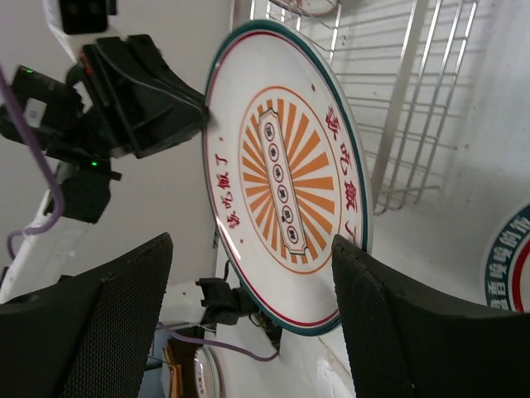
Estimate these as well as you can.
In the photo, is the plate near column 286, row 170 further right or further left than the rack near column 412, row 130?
left
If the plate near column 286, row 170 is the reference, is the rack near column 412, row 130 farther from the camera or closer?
farther
